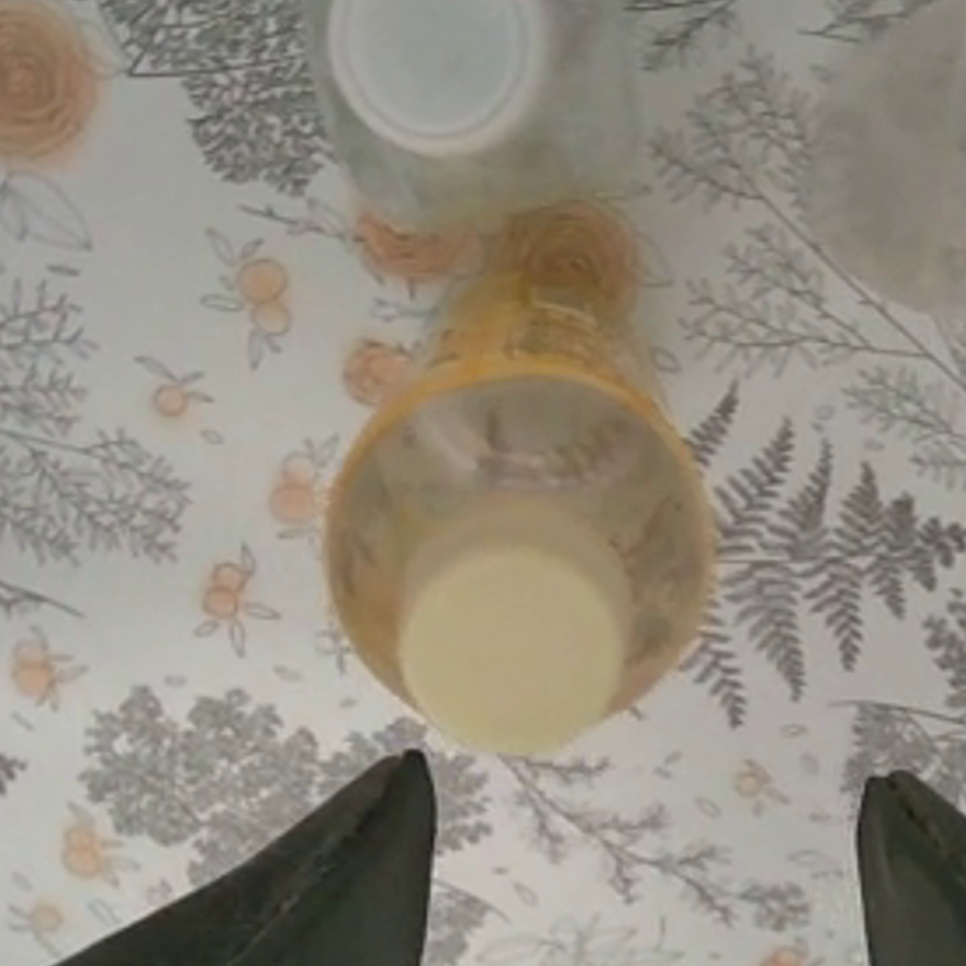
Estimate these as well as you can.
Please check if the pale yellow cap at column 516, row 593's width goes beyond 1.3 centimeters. yes
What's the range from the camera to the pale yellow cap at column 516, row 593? about 6.9 inches
